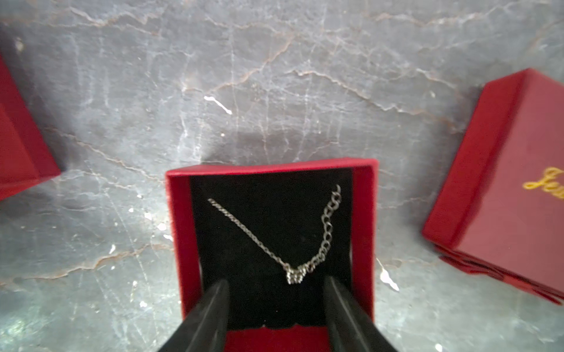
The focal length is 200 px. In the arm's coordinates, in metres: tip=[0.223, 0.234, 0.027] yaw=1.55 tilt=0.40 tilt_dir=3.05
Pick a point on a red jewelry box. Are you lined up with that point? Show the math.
Red jewelry box: pixel (494, 228)
Where the gripper would land: (276, 272)
Gap right in the picture ≈ 0.102 m
Gap up in the picture ≈ 0.028 m
Picture right, in the arm's axes = (cos(yaw), sin(yaw)) = (cos(1.55), sin(1.55)) = (0.021, 1.000)
Picture up, in the arm's axes = (-sin(yaw), cos(yaw)) = (-1.000, 0.021)
Move = gap right × picture right + gap up × picture up = 0.102 × (0.021, 1.000) + 0.028 × (-1.000, 0.021) = (-0.026, 0.103) m
Target = tip + move = (0.223, 0.234) + (-0.026, 0.103) = (0.197, 0.337) m
Length of the move = √((-0.026)² + 0.103²) = 0.106 m
Lined up (within 0.02 m)? 0.106 ≥ 0.02, so no
